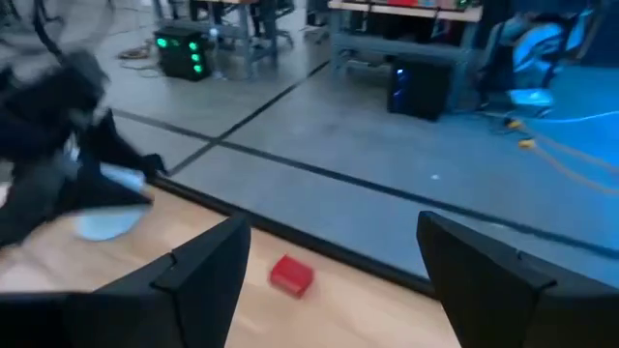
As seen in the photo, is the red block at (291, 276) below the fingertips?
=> Yes.
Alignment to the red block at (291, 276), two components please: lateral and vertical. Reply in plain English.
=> For a straight-on approach to the red block at (291, 276), shift the end effector 36 mm left and 253 mm down.
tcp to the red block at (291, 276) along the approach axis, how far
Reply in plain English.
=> The fingertips would draw level with the red block at (291, 276) after a forward move of 285 mm.
